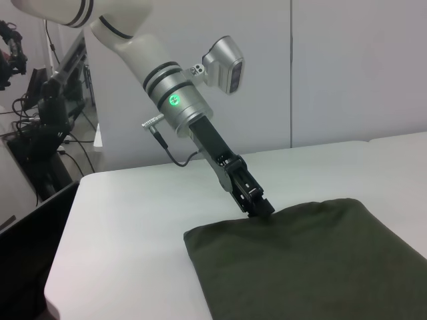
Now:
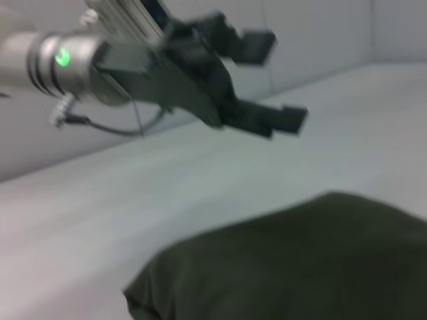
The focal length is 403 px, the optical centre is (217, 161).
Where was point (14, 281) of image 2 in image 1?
[147, 282]
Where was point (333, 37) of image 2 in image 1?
out of view
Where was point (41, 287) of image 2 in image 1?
[169, 300]
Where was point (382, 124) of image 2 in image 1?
out of view
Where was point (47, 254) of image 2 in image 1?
[181, 262]
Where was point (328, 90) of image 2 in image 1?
out of view
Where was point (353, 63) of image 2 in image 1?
out of view
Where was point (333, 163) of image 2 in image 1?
out of view
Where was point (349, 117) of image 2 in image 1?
out of view
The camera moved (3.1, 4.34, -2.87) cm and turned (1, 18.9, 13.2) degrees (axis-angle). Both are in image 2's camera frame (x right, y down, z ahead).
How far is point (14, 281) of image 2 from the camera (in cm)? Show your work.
Match in image 1: (147, 282)
Lens distortion: small
Corrected for the turn = (147, 282) rotated by (-1, -18.9, -13.2) degrees = (32, 334)
Disparity in y = 334 - 281 = 53 px
Pixels from centre = 334 - 161 = 173 px
Depth = (focal length * move down - pixels from centre * move ahead) / disparity = (403 * 4.34 - 173 * (-2.87)) / 53 = (1749.02 - (-496.51)) / 53 = 2245.53 / 53 = 42.4 cm
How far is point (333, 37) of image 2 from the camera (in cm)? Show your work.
Match in image 1: out of view, so can't triangulate
Depth ≈ 111.2 cm
